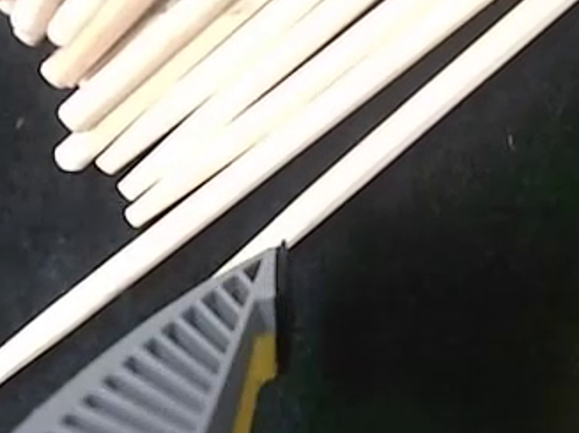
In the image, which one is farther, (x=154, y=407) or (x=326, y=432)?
(x=326, y=432)

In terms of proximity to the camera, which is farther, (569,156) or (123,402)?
(569,156)

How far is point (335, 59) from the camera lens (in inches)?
5.24

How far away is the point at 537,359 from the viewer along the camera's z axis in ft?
0.46

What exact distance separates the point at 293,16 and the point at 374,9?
0.045 feet

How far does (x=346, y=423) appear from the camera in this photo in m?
0.14

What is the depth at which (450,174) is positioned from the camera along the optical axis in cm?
13.8

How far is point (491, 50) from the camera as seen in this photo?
0.427 ft

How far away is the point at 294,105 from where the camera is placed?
0.443 ft

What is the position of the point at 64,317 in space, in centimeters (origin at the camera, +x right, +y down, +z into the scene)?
(-3.9, 1.7, 14.4)

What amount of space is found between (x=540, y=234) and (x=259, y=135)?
5.1 centimetres

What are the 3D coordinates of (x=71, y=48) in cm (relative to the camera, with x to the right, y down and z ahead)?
(-3.7, -2.8, 13.6)

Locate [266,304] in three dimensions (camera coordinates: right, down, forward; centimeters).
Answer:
(-0.3, 1.2, 11.6)

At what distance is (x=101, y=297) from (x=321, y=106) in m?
0.05

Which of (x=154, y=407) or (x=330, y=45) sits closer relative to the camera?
(x=154, y=407)

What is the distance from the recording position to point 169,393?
98 millimetres

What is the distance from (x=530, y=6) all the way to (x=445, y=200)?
0.117 feet

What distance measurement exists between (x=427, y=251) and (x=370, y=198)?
0.01 m

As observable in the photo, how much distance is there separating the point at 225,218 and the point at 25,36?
4.6cm

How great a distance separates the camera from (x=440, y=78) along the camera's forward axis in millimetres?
132

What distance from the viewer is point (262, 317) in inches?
4.56
